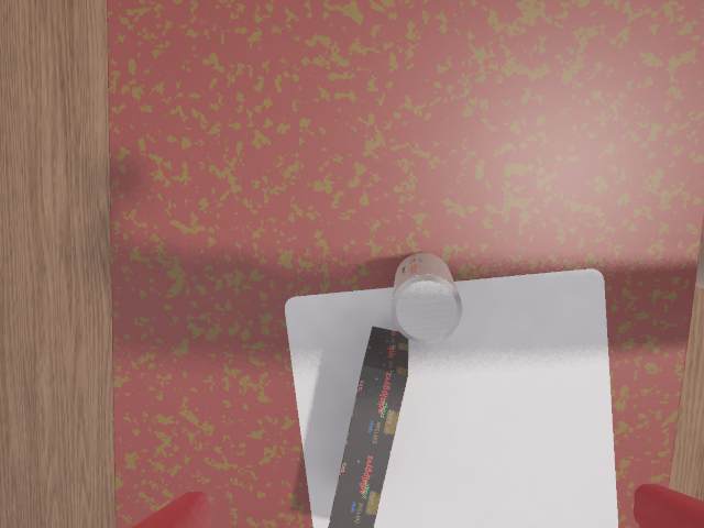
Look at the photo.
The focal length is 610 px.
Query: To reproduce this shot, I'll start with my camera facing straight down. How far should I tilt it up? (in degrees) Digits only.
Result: 10
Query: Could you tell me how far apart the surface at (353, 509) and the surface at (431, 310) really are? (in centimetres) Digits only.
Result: 17.7
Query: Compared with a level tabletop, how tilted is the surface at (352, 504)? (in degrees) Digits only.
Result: 0
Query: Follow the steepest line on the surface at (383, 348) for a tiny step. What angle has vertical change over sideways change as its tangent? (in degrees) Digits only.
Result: 90
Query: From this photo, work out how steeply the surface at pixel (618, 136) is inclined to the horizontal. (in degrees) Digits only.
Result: 0
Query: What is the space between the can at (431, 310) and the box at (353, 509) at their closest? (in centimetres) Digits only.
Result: 2.9
